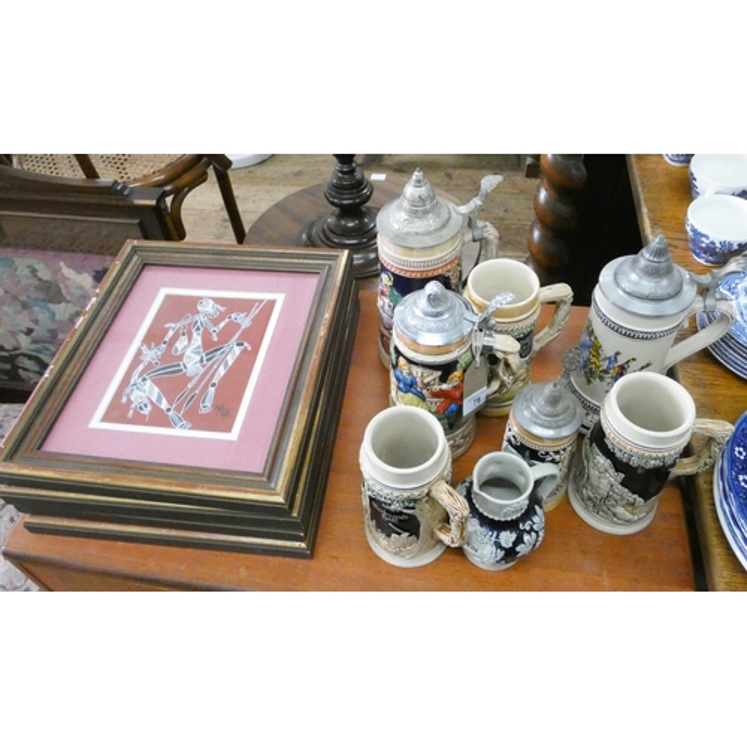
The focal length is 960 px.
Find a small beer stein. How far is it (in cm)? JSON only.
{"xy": [447, 360], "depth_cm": 89.9}
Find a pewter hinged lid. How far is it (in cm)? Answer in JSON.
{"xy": [649, 281], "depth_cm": 89.1}
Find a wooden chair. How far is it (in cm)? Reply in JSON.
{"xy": [147, 175], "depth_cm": 154.9}
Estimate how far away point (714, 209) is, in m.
1.119
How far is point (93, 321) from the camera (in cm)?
106.8
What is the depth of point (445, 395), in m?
0.931
